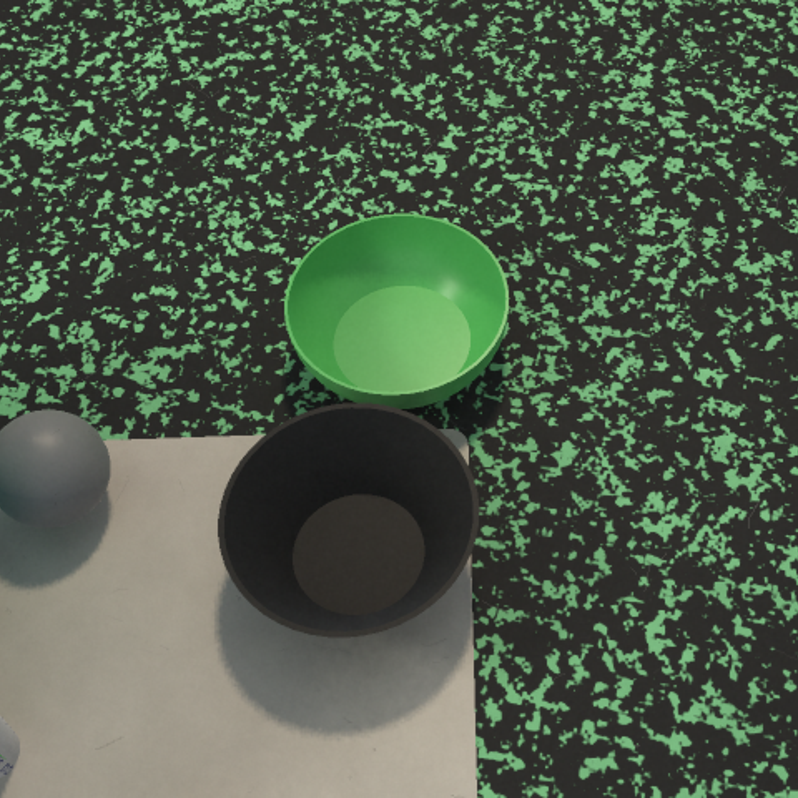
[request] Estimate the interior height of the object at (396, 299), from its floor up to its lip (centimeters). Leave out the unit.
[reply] 4.3
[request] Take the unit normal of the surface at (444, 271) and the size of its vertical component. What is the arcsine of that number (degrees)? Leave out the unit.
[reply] 41
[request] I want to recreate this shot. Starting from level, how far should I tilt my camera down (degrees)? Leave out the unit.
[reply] 58
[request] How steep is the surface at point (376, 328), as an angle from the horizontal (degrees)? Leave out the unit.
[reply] 0
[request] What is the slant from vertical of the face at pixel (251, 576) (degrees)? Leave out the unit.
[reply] 30
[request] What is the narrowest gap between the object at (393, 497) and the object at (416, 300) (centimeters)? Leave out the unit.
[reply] 1.3
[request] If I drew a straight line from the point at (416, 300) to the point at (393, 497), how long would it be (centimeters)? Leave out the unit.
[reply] 14.5
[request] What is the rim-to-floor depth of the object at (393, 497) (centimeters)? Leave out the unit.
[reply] 5.0
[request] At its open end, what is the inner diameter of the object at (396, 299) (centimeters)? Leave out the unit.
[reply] 13.1
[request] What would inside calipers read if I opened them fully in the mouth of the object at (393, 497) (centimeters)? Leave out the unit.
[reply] 13.3
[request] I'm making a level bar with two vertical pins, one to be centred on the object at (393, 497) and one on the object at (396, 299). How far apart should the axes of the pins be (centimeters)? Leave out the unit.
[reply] 14.8
